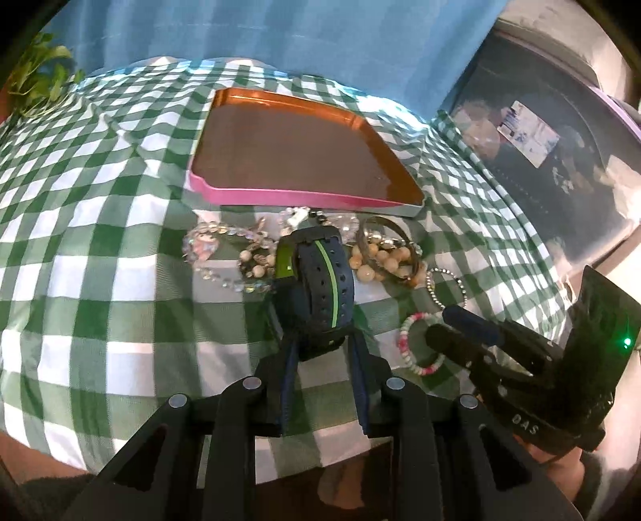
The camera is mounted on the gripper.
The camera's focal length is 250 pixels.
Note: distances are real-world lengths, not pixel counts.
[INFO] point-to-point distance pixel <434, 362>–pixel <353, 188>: 18.7 centimetres
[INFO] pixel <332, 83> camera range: 43.9 centimetres
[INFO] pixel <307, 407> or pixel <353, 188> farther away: pixel <353, 188>
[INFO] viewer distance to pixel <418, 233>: 24.5 centimetres
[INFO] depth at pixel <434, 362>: 16.8 centimetres
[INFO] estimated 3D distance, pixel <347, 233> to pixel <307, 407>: 13.8 centimetres
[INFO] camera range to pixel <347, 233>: 20.3 centimetres
